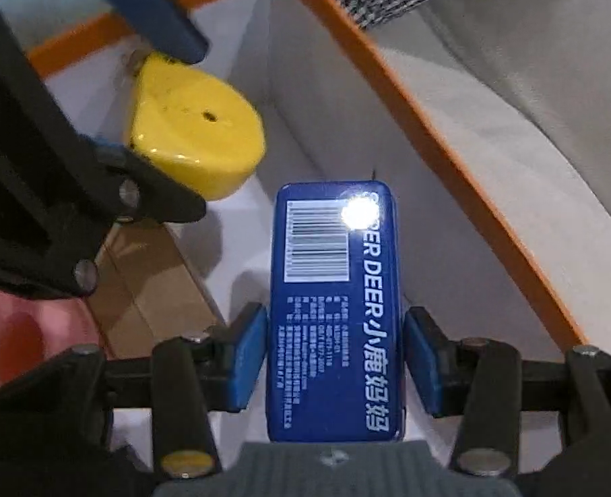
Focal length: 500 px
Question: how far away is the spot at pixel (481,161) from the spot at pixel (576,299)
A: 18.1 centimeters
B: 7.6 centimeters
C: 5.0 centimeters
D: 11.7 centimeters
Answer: D: 11.7 centimeters

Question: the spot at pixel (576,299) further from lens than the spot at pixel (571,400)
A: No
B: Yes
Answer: B: Yes

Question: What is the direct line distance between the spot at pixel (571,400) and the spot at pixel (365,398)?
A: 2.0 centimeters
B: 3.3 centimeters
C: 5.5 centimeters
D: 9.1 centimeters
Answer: C: 5.5 centimeters

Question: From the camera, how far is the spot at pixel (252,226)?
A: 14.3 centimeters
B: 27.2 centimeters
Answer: B: 27.2 centimeters

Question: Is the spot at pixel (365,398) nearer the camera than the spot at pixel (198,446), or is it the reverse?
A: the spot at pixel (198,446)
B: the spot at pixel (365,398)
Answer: A: the spot at pixel (198,446)

